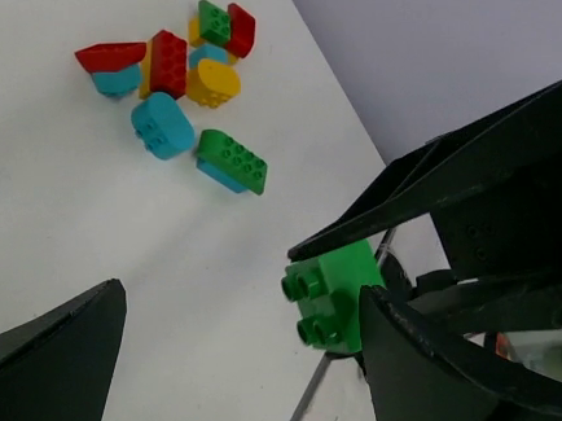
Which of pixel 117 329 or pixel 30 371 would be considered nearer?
pixel 30 371

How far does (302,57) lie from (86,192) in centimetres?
43.9

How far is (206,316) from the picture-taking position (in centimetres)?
50.8

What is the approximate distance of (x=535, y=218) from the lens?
0.621ft

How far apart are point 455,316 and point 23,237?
1.124 ft

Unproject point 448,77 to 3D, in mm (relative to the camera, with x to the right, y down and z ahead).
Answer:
(258, -205, 798)

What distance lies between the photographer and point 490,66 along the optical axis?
2.511 ft

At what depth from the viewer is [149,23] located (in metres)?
0.553

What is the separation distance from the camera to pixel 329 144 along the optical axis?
76.4cm

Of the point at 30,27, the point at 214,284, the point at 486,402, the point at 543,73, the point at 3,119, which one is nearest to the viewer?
the point at 486,402

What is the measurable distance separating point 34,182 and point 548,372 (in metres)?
1.122

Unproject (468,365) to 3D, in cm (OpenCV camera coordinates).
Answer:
(3.2, 2.6, 8.6)

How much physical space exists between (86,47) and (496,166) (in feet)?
1.417

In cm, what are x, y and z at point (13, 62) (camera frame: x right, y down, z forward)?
(-22.7, -12.5, 42.3)

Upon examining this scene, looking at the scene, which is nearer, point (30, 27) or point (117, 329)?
point (117, 329)

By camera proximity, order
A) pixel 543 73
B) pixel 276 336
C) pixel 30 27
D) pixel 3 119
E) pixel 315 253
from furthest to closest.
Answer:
pixel 543 73, pixel 276 336, pixel 30 27, pixel 3 119, pixel 315 253

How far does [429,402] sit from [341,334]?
0.069 metres

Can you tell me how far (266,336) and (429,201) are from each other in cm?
42.4

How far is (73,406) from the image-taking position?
4.25 inches

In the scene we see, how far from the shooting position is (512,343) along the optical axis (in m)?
1.112

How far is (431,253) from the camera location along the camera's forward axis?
0.913 m

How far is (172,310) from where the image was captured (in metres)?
0.480

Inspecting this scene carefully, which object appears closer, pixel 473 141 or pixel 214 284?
pixel 473 141
